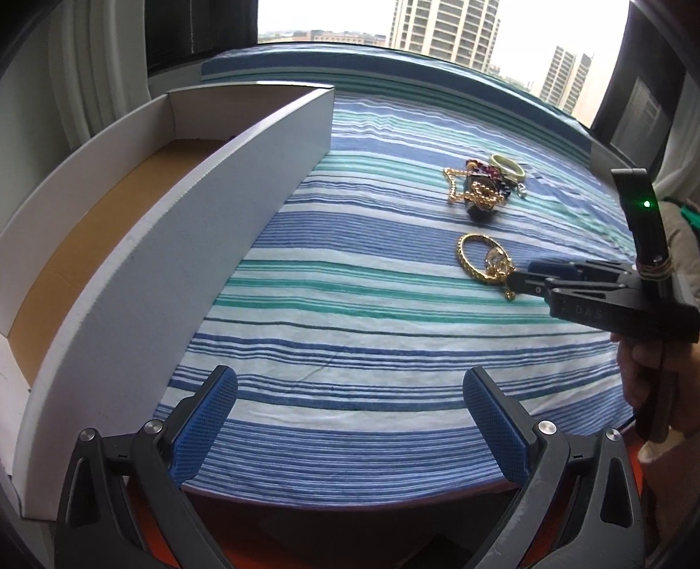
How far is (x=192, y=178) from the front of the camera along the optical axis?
14.1 cm

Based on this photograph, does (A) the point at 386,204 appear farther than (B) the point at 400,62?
No

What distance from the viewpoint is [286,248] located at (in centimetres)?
24.3

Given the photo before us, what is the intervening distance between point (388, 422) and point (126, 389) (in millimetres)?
170

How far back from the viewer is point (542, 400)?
178mm

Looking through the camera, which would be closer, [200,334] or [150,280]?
[150,280]

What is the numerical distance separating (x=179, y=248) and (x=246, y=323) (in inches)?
3.04

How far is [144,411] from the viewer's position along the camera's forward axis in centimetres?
13.1

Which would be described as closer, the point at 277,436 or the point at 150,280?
the point at 150,280

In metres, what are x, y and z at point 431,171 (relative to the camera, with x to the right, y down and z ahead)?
(0.118, -0.165, 0.363)

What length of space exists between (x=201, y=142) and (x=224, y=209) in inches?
11.83

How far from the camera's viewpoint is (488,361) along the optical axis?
0.198 meters

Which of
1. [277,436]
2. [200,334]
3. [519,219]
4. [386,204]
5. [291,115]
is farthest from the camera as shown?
[519,219]

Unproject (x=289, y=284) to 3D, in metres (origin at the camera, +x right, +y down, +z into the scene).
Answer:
(-0.049, 0.000, 0.220)

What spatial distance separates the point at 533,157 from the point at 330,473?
0.738m

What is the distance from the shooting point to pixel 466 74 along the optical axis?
54.2cm

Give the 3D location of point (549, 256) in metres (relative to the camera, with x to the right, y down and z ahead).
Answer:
(0.260, -0.039, 0.287)

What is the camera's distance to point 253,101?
308 millimetres

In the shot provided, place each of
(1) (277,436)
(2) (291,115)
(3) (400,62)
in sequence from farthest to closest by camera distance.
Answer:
(3) (400,62) → (2) (291,115) → (1) (277,436)

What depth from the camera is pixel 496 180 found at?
36.8cm

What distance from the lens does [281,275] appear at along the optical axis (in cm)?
22.5

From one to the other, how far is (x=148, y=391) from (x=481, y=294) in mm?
285

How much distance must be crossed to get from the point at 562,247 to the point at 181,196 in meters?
0.444
